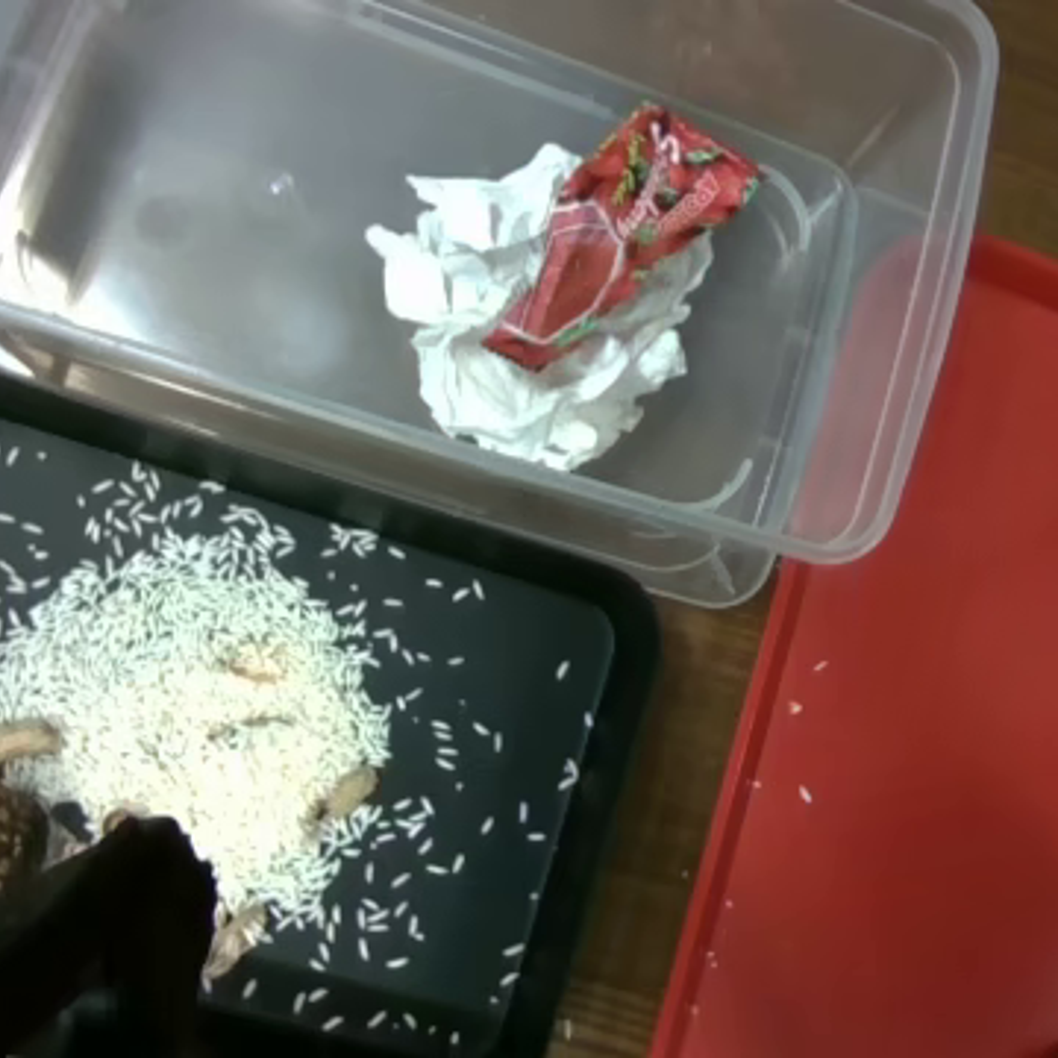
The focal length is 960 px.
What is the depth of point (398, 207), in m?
0.355
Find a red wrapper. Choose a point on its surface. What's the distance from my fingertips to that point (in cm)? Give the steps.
Where the fingertips would meet: pixel (654, 869), depth ≈ 9.5 cm
Red wrapper: pixel (668, 180), depth ≈ 35.4 cm
Ahead = object depth − fingertip depth = 35.4 − 9.5 = 25.9 cm
Right of the fingertips ≈ 0.2 cm
Down from the fingertips ≈ -16.4 cm
Total distance = √(ahead² + right² + down²) = √(25.9² + 0.2² + (-16.4)²) = 30.7 cm
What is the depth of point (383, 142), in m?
0.357
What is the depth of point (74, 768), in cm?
31.0
